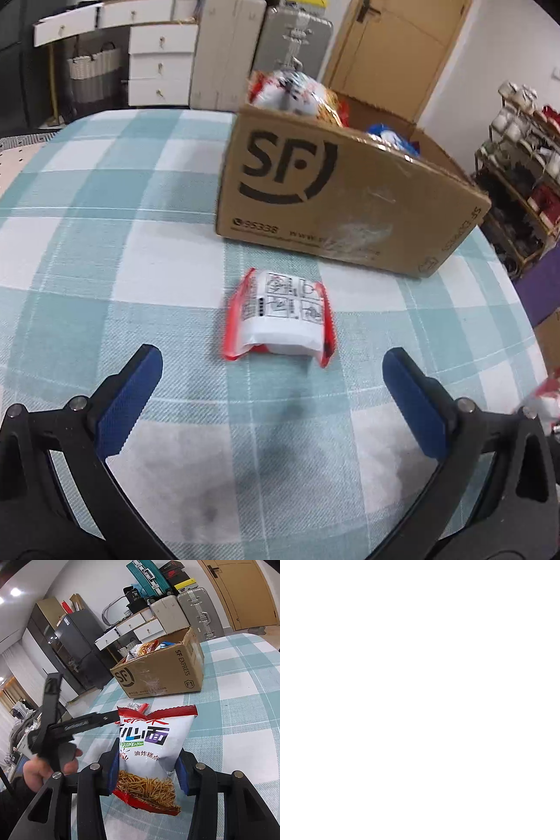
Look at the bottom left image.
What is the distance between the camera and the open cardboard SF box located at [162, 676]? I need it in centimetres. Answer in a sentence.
The camera is separated from the open cardboard SF box located at [162, 676] by 28.1 cm.
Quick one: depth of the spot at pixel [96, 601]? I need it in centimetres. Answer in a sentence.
Judging by eye, the spot at pixel [96, 601] is 184.1 cm from the camera.
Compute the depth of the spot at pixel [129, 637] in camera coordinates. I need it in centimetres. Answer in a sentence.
Relative to the camera, the spot at pixel [129, 637] sits at a depth of 190.8 cm.
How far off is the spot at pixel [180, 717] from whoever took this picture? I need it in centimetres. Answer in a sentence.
In camera coordinates, the spot at pixel [180, 717] has a depth of 10.8 cm.
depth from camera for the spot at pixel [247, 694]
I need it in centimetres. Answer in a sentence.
The spot at pixel [247, 694] lies at roughly 18.3 cm from the camera.
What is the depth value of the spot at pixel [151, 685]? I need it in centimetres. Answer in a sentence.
The camera's distance to the spot at pixel [151, 685] comes out to 31.6 cm.
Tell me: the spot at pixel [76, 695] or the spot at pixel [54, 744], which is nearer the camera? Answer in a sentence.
Of the spot at pixel [54, 744] and the spot at pixel [76, 695], the one nearer the lens is the spot at pixel [54, 744].
